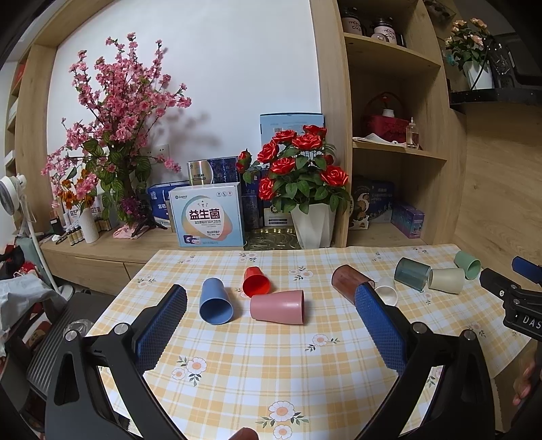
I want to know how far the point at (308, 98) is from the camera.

81.8 centimetres

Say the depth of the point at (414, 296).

42.0 centimetres

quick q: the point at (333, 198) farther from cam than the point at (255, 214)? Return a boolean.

false

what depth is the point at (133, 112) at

64.2 centimetres

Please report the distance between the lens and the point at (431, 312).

35.6 centimetres

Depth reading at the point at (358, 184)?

80.7 centimetres

